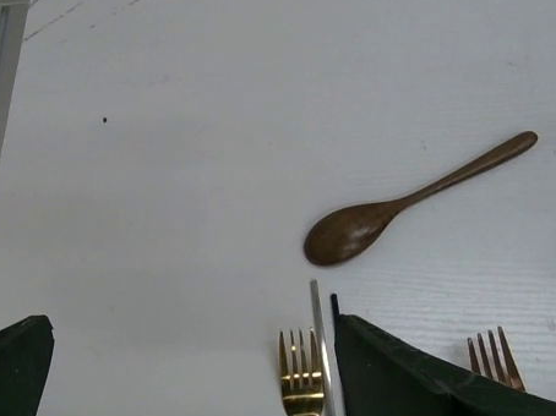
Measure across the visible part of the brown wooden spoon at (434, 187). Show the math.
Physical size ≈ 16.4 cm
Edges: (304, 253), (537, 137)
Apparent size = √((537 - 304)² + (253 - 137)²) = 260 px
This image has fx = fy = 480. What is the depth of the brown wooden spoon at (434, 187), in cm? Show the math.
Distance = focal length · physical size / apparent size = 480 · 16.4 / 260 = 30.3 cm
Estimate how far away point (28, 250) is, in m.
0.34
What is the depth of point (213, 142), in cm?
33.9
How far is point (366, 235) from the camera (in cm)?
29.5
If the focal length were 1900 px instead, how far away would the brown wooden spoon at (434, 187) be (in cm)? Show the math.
Distance = focal length · physical size / apparent size = 1900 · 16.4 / 260 = 119.8 cm
